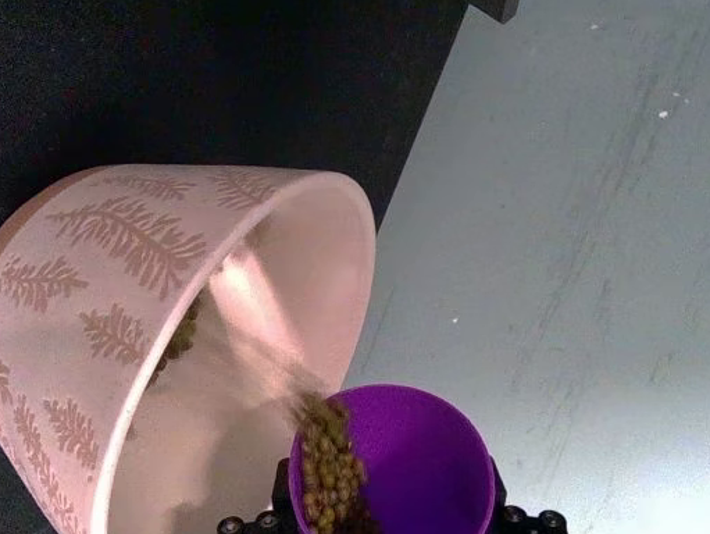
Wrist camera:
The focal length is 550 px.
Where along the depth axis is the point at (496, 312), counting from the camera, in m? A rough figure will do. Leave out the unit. 0.70
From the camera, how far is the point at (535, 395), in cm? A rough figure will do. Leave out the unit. 67
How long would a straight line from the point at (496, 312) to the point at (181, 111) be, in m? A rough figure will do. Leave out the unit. 0.56
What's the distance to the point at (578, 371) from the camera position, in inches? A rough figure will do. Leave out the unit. 26
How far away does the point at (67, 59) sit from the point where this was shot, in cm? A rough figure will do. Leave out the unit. 15
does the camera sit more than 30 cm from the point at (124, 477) no
